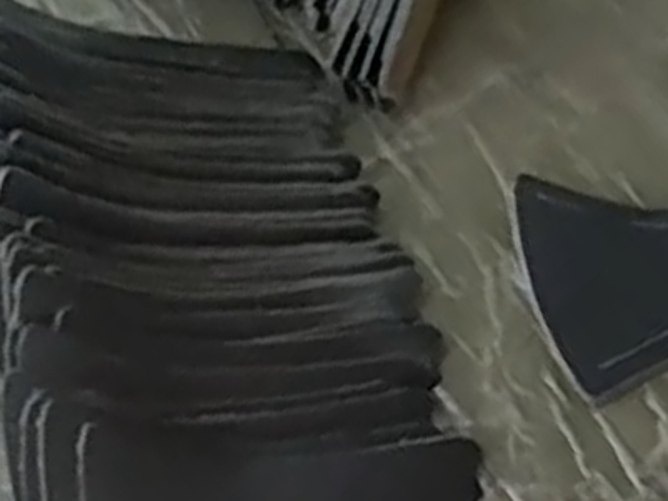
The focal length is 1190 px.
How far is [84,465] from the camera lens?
13.70 inches

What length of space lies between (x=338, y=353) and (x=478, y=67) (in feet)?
0.461

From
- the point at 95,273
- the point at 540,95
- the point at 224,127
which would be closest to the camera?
the point at 95,273

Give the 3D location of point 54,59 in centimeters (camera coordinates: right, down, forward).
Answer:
(-9.4, -6.4, 41.0)

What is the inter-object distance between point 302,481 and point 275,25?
19.4cm

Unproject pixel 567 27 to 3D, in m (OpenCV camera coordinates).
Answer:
(0.092, -0.087, 0.473)

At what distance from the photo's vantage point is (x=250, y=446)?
0.366m

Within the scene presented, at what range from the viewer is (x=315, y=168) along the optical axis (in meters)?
0.418

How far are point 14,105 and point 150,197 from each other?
0.166 ft

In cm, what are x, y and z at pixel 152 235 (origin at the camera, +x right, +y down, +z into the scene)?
(-5.8, -0.5, 38.4)

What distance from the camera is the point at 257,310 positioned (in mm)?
383

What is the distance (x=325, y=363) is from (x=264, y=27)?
0.156 meters

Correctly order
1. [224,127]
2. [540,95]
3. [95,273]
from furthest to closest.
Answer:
[540,95] > [224,127] > [95,273]

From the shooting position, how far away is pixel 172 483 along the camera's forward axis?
356 mm

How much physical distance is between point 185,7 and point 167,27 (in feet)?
0.041

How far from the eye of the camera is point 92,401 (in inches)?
13.86

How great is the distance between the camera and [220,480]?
0.361 meters

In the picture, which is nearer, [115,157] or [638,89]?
[115,157]

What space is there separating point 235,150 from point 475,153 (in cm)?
9.3

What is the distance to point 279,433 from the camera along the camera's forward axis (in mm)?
370

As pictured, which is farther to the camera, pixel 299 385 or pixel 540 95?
pixel 540 95

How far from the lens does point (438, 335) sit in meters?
0.401

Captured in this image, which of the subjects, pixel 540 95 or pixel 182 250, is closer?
pixel 182 250
